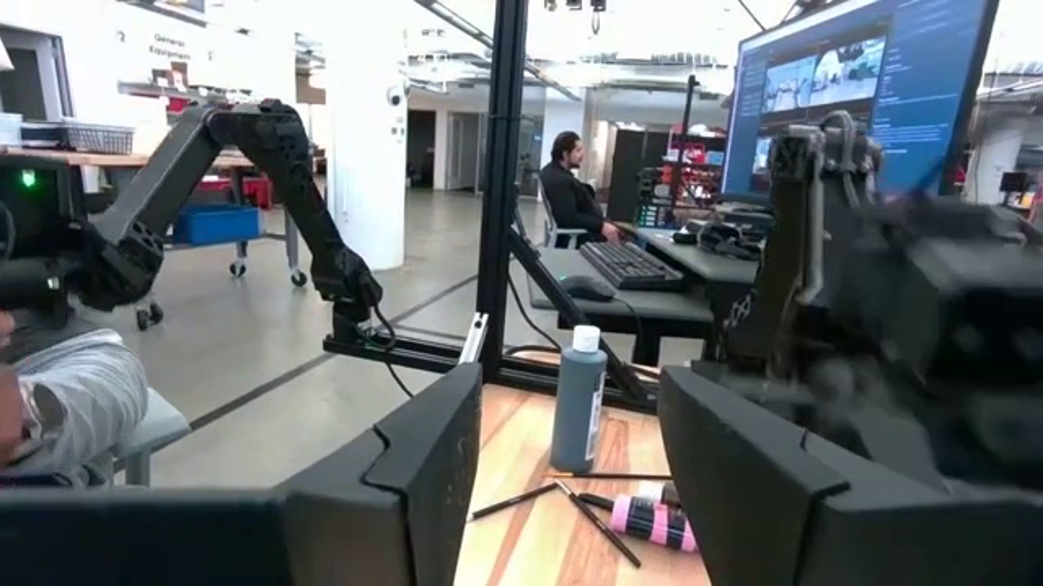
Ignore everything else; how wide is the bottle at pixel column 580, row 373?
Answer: 4.5 centimeters
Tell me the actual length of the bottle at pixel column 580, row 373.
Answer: 16.1 centimeters
